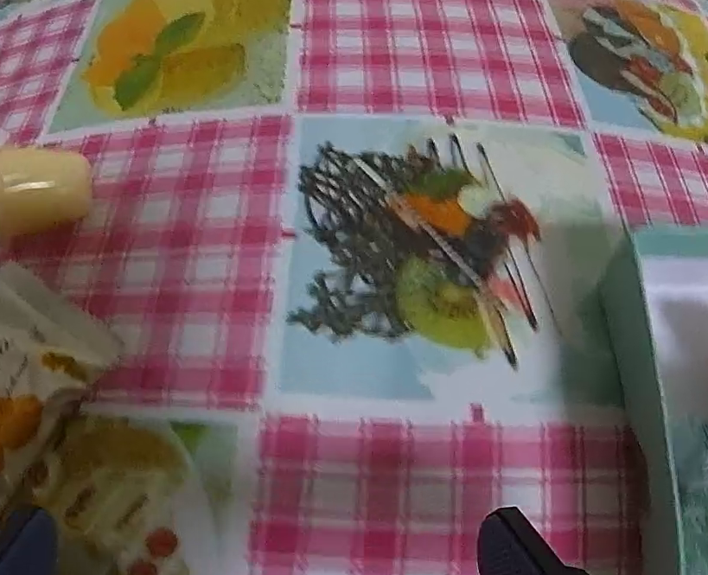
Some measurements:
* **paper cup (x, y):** Paper cup not visible
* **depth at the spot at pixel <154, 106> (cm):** 21.7
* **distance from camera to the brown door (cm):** No brown door visible
